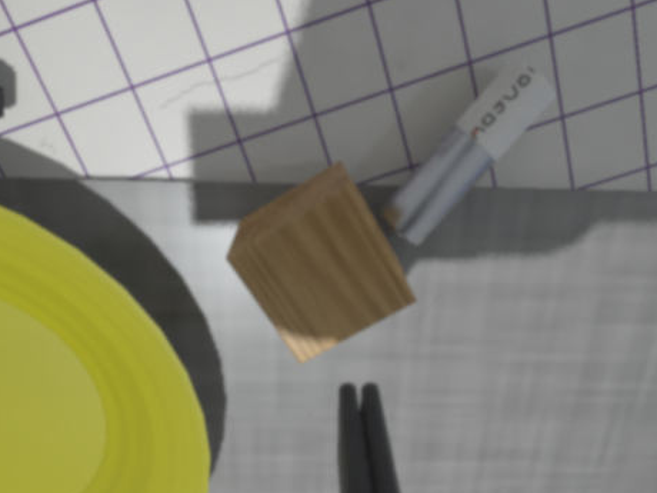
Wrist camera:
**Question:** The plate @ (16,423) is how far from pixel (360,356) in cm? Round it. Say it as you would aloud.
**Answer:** eleven centimetres

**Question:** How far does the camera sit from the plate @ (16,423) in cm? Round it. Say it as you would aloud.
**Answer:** seventeen centimetres

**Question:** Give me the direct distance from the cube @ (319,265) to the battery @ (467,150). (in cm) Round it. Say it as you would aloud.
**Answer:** five centimetres

